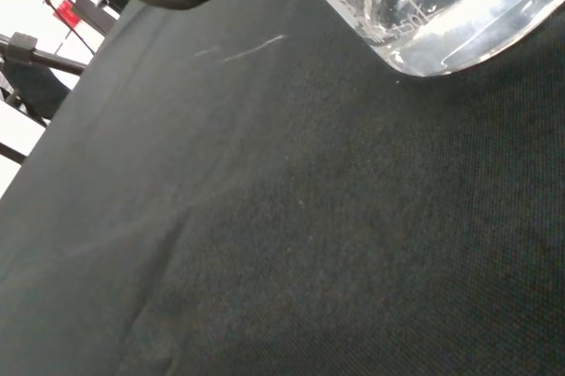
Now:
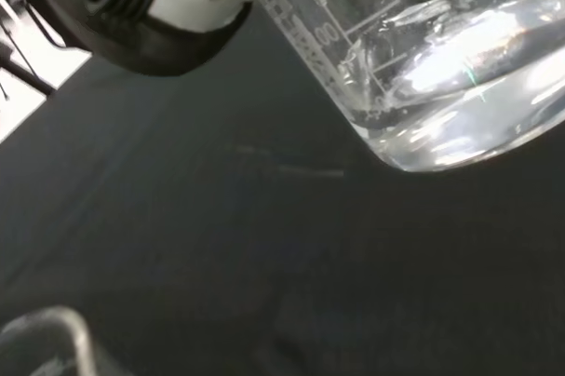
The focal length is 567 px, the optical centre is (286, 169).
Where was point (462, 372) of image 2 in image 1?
[358, 295]
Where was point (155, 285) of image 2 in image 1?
[87, 251]
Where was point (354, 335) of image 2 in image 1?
[240, 266]
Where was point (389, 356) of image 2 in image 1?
[272, 290]
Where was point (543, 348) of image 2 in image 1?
[488, 220]
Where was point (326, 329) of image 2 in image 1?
[214, 265]
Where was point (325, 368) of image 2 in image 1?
[201, 324]
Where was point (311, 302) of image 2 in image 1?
[208, 232]
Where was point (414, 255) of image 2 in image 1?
[329, 123]
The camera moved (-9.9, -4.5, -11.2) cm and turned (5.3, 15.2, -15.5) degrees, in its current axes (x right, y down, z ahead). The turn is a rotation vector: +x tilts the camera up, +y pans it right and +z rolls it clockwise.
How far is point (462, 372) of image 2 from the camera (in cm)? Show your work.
In image 1: (358, 295)
Lens distortion: small
Without the rotation = (358, 295) rotated by (-5.3, -15.2, 15.5) degrees = (163, 347)
Disparity in x = 163 - 462 = -299 px
Pixels from centre = 163 - 286 = -123 px
Depth = (focal length × move right - pixels from centre × move ahead) / disparity = (567 × (-9.9) - (-123) × (-11.2)) / (-299) = (-5613.3 - 1377.6) / (-299) = -6990.9 / (-299) = 23.4 cm
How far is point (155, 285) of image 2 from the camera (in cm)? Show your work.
In image 1: (87, 251)
Lens distortion: small
Without the rotation = (87, 251) rotated by (-5.3, -15.2, 15.5) degrees = (-133, 233)
Disparity in x = -133 - 155 = -288 px
Pixels from centre = -133 - 286 = -419 px
Depth = (focal length × move right - pixels from centre × move ahead) / disparity = (567 × (-9.9) - (-419) × (-11.2)) / (-288) = (-5613.3 - 4692.8) / (-288) = -10306.1 / (-288) = 35.8 cm
